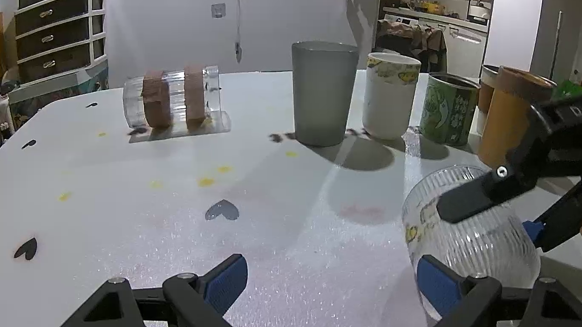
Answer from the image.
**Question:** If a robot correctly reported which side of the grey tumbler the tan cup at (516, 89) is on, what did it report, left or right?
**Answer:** Right.

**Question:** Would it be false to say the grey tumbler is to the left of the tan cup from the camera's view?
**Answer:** No.

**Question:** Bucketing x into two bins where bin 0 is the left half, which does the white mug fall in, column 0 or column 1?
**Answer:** Column 1.

